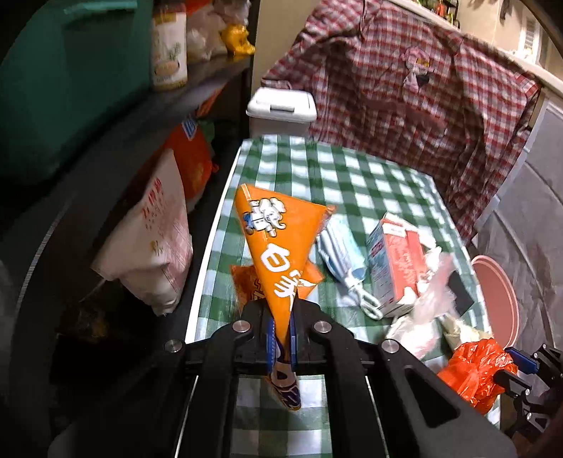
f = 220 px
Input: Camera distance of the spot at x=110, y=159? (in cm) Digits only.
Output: 13.3
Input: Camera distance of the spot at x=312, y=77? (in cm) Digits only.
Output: 60.2
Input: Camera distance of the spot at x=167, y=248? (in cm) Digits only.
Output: 32.9
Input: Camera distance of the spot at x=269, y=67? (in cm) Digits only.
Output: 59.9
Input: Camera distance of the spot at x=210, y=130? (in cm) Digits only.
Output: 68.5
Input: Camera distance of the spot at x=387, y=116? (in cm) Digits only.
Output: 60.7
